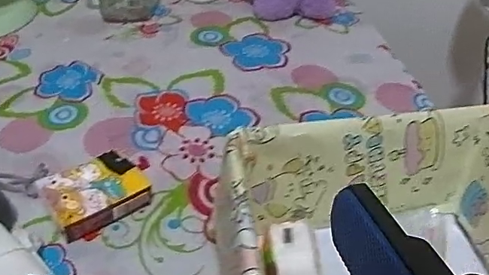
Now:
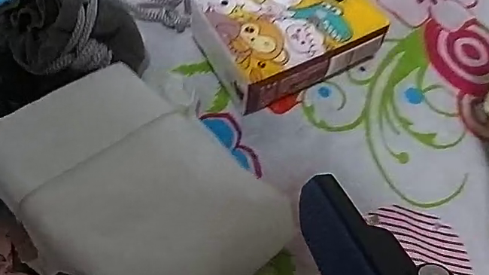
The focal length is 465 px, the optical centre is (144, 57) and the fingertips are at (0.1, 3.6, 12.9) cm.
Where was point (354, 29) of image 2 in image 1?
[127, 190]
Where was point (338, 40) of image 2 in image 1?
[115, 198]
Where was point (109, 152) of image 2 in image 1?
out of view
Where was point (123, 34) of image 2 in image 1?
out of view
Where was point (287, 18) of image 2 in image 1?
[87, 188]
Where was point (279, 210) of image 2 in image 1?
out of view
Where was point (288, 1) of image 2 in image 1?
[91, 177]
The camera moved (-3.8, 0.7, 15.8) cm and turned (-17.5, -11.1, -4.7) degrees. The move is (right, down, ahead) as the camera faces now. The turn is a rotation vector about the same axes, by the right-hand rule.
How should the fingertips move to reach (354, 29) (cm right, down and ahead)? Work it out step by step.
Same point in image 1: (127, 190)
Lens distortion: too large to triangulate
Depth ≈ 17.7 cm
Right of the camera ≈ 8.6 cm
Down from the camera ≈ -1.2 cm
From the fingertips = (right, down, depth) - fingertips = (8.6, -1.2, 17.7) - (0.1, 3.6, 12.9) = (8.5, -4.8, 4.8) cm
If I closed now, would that point be between the fingertips? no
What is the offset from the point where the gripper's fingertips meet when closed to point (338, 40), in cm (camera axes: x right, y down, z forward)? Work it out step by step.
Same point in image 1: (115, 198)
Lens distortion: too large to triangulate
Depth ≈ 17.4 cm
Right of the camera ≈ 7.7 cm
Down from the camera ≈ -0.7 cm
From the fingertips = (right, down, depth) - fingertips = (7.7, -0.7, 17.4) - (0.1, 3.6, 12.9) = (7.6, -4.3, 4.5) cm
If I closed now, would that point be between the fingertips? no
